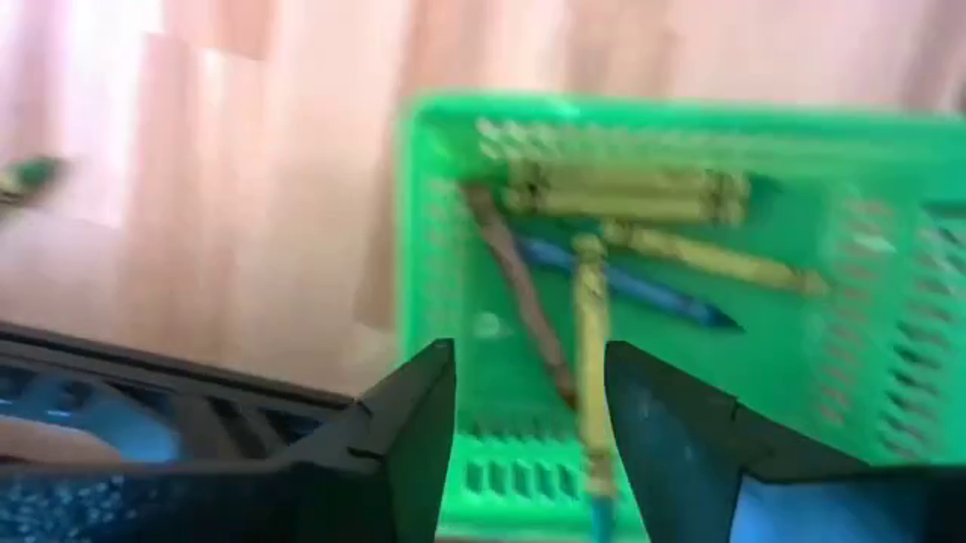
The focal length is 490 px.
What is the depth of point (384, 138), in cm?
17.1
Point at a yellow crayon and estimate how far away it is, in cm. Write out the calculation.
Location: (752, 269)
Edges: (603, 230), (827, 288)
Apparent size = sqrt((827 - 603)**2 + (288 - 230)**2) = 231 px
Actual size ~ 8.0 cm
Distance from the camera = focal length * actual size / apparent size = 490 * 8.0 / 231 = 17.0 cm
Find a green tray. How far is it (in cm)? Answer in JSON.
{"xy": [842, 361], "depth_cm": 16.5}
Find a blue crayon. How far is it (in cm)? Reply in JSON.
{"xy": [541, 254], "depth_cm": 16.4}
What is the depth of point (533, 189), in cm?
16.2
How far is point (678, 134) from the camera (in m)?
0.122
